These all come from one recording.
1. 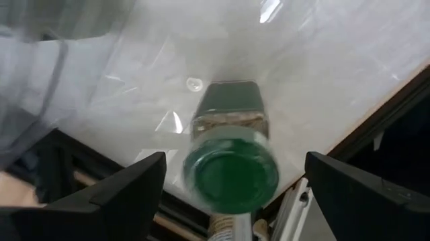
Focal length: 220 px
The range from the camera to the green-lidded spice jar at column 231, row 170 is 9.6 cm.
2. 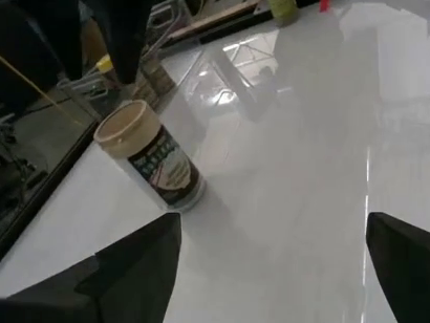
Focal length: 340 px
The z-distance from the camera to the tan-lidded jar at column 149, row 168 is 31.4 cm.
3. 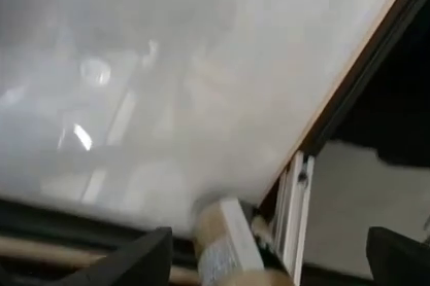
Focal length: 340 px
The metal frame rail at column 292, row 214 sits 14.9 cm from the gripper's fingertips.
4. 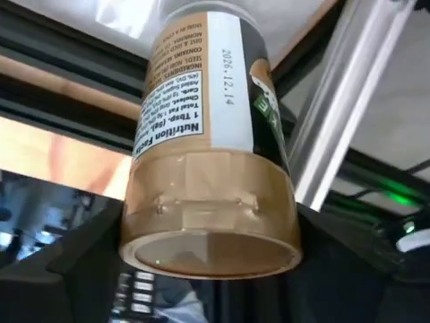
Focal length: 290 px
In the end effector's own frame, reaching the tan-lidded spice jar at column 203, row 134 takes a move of 0.3 cm left, 3.5 cm up and 1.4 cm back.
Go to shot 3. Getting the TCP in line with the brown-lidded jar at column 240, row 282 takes 1.1 cm left and 6.4 cm down.
